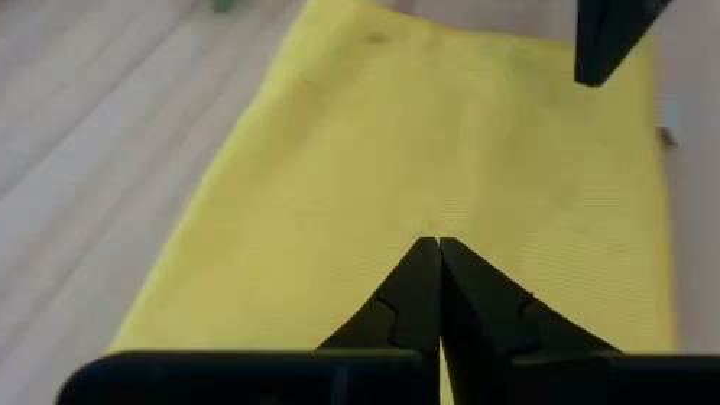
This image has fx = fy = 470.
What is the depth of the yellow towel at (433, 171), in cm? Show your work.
Physical span ≈ 20.7 cm
Endpoints: (209, 171), (661, 172)
Span in the image = √((661 − 209)² + (172 − 171)²) = 452 px
Depth = focal length × physical span / span in the image = 470 × 20.7 / 452 = 21.5 cm
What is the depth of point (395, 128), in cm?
22.6
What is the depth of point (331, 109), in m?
0.23
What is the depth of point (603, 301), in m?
0.18
